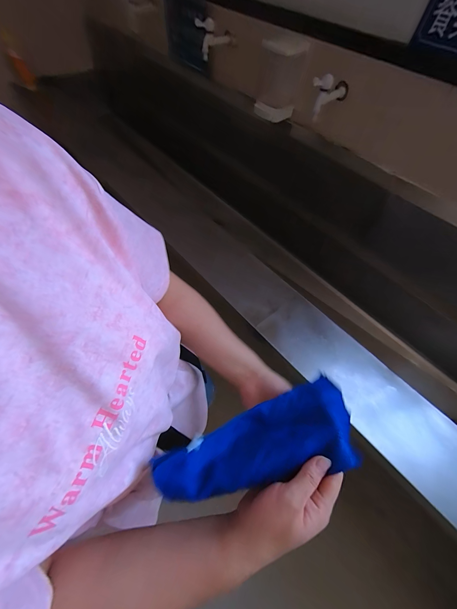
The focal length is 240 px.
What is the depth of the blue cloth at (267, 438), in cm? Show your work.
Edges: (161, 494), (349, 414)
True span ≈ 25.0 cm
Apparent span = √((349 - 161)² + (494 - 414)²) = 204 px
Depth = focal length × true span / apparent span = 240 × 25.0 / 204 = 29.4 cm
